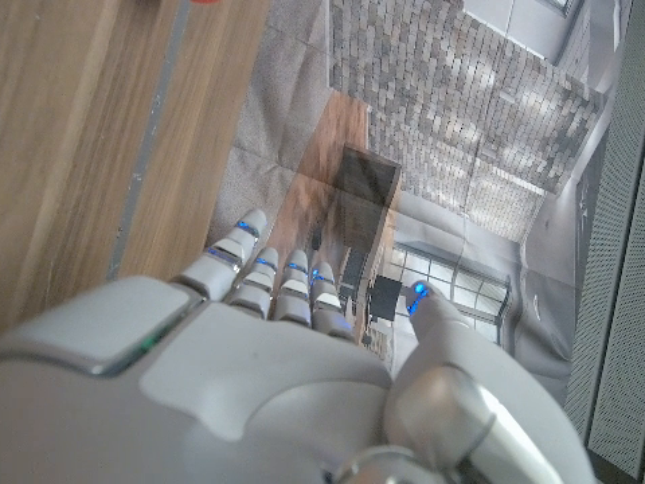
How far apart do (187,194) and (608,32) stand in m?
1.024

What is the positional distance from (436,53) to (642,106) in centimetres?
138.6

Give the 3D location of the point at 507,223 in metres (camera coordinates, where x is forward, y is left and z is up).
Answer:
(0.623, -0.410, 0.037)

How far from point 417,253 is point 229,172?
0.381m

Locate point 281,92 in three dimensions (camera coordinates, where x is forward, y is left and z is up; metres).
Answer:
(0.560, 0.072, 0.253)

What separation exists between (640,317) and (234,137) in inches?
61.65

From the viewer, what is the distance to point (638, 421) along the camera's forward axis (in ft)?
3.234

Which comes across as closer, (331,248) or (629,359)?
(331,248)

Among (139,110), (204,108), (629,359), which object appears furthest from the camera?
(629,359)

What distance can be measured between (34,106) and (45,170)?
3.1 cm

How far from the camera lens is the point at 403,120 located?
0.598m

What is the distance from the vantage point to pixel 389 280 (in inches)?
22.83

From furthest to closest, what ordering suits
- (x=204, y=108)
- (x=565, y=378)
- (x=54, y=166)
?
1. (x=565, y=378)
2. (x=204, y=108)
3. (x=54, y=166)

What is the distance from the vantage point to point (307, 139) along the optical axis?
565 millimetres

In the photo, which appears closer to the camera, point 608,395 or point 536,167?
point 536,167

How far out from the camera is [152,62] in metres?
0.250

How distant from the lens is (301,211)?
0.562 m

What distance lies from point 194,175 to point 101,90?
19.3cm

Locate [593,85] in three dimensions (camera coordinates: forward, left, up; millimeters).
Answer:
(675, -663, 354)

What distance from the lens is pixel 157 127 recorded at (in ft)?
0.929

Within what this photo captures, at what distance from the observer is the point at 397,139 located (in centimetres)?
59.1

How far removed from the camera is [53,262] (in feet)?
0.664

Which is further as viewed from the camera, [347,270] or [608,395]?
[608,395]
